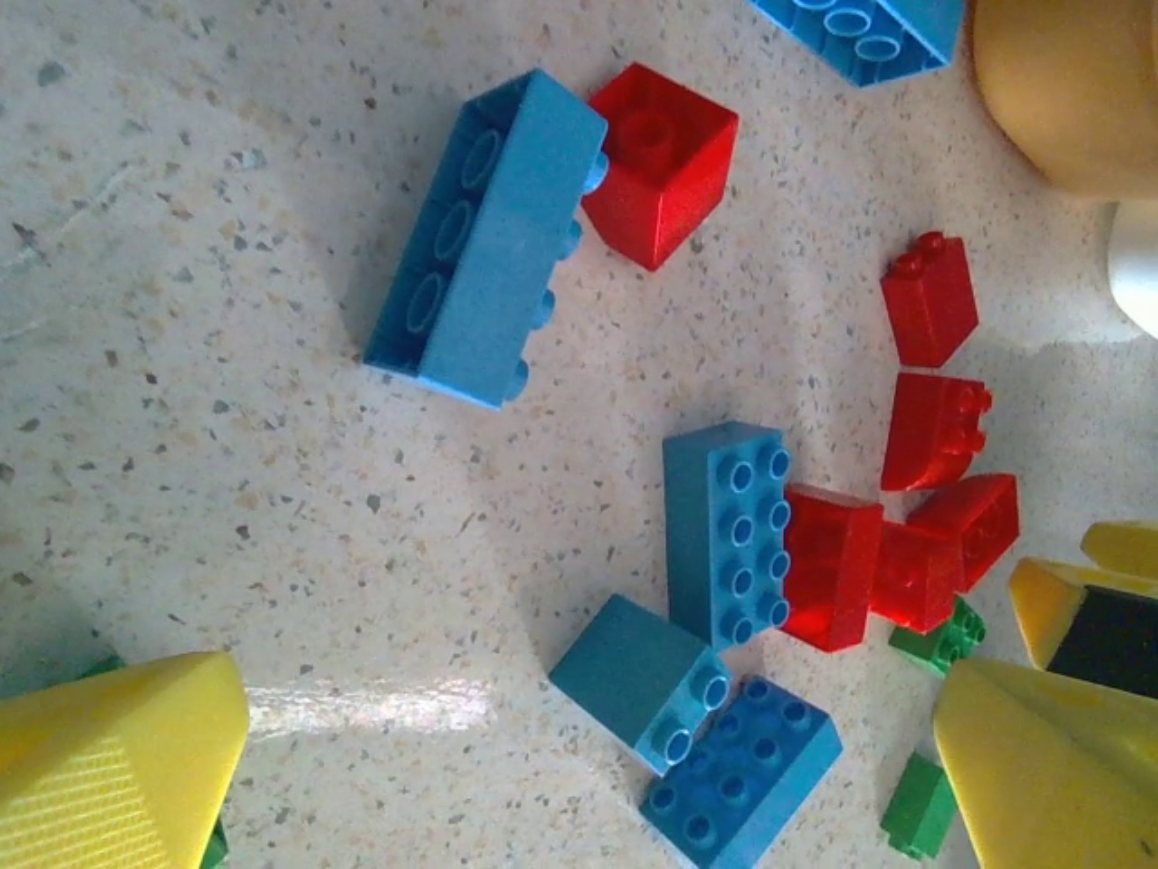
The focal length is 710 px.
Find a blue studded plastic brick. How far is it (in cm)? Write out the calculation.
Position in the image: (467, 297)
Edge pixels: (437, 388), (554, 80)
Span in pixels = √((554 - 437)² + (388 - 80)²) = 329 px
Real span ≈ 6.3 cm
Depth = focal length × real span / span in pixels = 710 × 6.3 / 329 = 13.6 cm
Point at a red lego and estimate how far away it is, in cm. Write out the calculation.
Position in the image: (670, 143)
Edge pixels: (607, 244), (687, 89)
Span in pixels = √((687 - 607)² + (244 - 89)²) = 174 px
Real span ≈ 4.1 cm
Depth = focal length × real span / span in pixels = 710 × 4.1 / 174 = 16.7 cm
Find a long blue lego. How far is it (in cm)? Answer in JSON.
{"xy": [721, 806], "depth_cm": 21.7}
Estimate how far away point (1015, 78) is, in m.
0.252
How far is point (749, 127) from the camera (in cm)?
20.8
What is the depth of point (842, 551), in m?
0.218
